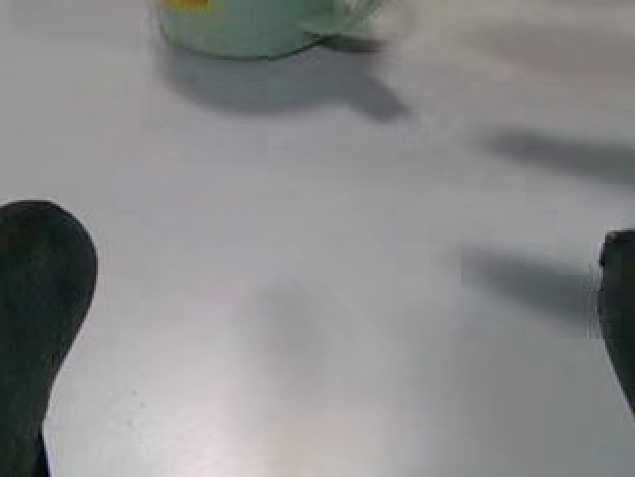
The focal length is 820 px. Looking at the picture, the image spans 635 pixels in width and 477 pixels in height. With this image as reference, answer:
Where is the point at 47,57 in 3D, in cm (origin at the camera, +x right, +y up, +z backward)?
(-10.9, 7.3, -32.0)

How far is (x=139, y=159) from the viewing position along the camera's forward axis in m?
0.278

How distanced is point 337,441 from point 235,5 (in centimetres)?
17.0

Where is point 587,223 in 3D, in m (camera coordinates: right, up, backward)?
(0.084, 0.005, -0.259)

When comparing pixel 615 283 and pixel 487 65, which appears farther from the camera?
pixel 487 65

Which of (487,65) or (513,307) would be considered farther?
(487,65)

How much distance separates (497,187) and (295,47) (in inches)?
4.01

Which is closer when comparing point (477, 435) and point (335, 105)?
point (477, 435)

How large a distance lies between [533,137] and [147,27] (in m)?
0.163

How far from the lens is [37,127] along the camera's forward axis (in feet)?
0.953

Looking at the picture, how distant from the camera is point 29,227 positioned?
0.087 meters

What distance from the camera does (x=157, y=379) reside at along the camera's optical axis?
0.217 metres

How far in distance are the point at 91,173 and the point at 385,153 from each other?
0.100 metres

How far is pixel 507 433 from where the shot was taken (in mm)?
210

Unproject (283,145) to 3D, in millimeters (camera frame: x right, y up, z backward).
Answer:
(-12, 32, -283)

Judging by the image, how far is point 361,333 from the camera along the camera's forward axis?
229mm

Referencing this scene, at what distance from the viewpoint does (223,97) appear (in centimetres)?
30.2

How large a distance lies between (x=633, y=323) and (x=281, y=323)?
14.3 centimetres

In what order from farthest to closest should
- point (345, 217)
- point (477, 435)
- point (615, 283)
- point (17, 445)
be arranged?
point (345, 217) → point (477, 435) → point (615, 283) → point (17, 445)

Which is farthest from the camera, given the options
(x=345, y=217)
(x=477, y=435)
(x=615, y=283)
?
(x=345, y=217)

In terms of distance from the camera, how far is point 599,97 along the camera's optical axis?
0.300 metres

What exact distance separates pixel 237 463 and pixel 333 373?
35 mm

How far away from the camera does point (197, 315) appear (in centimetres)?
23.2
